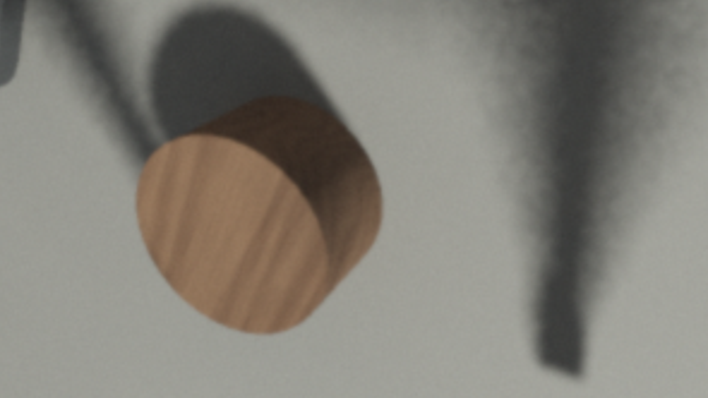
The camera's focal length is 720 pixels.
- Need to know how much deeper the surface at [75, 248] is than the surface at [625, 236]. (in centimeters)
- The depth of the surface at [75, 248] exceeds that of the surface at [625, 236] by 5.8 centimeters.
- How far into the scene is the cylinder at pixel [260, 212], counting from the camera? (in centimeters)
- The picture puts the cylinder at pixel [260, 212] at a depth of 11.1 centimeters.
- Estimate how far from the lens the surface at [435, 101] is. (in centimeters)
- The estimated depth of the surface at [435, 101] from the camera is 11.4 centimeters.
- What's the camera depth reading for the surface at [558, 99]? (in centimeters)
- The distance from the camera to the surface at [558, 99] is 10.5 centimeters.
